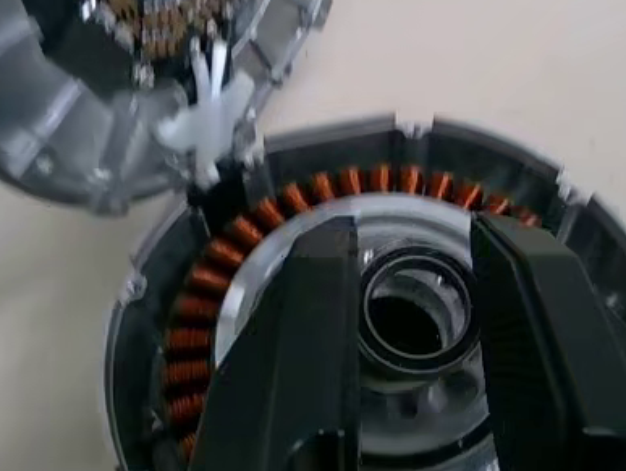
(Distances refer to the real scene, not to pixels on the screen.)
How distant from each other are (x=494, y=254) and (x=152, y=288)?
0.064 metres

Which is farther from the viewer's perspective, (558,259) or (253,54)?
(253,54)

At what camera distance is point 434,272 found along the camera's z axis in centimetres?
10.6

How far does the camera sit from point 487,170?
0.417 feet

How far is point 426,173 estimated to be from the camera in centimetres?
13.1

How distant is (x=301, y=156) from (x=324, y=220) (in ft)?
0.056

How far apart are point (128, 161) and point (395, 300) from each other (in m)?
0.051

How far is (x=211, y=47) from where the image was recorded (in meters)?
0.121

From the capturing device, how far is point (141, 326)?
4.53 inches

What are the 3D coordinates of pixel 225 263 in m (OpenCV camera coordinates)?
(-0.016, 0.005, 0.121)

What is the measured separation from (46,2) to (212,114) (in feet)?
0.123

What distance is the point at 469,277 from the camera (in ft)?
0.338

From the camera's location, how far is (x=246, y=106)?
0.423ft

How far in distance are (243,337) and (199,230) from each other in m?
0.059

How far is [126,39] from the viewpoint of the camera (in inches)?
4.17

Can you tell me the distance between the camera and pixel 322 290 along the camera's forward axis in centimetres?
7.3

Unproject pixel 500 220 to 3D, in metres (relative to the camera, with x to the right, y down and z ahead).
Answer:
(0.027, -0.002, 0.089)

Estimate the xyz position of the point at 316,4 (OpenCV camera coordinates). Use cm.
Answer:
(0.1, -5.2, 14.1)

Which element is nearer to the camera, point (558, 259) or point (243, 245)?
point (558, 259)
